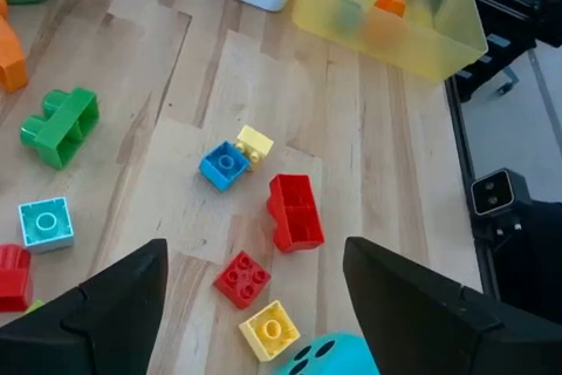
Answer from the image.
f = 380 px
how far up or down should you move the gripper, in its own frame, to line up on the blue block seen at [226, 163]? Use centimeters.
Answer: down by 4.3 cm
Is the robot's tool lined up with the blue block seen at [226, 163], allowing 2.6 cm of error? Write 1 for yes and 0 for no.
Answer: 0
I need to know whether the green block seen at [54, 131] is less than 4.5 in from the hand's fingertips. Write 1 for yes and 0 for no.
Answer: 0
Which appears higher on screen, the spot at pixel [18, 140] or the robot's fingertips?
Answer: the spot at pixel [18, 140]
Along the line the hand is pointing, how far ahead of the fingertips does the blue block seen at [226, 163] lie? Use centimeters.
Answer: approximately 23.5 cm
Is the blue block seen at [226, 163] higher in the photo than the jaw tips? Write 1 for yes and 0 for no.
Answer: 1
